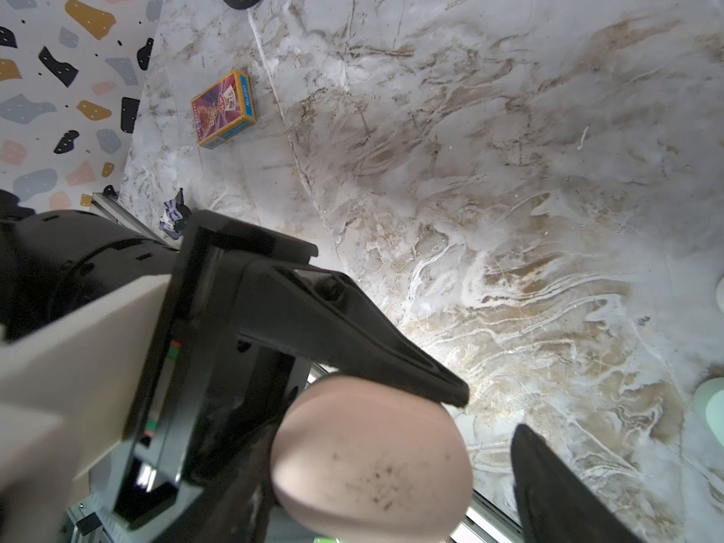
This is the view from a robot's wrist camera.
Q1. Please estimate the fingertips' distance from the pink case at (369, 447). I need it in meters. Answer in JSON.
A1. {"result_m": 0.010}

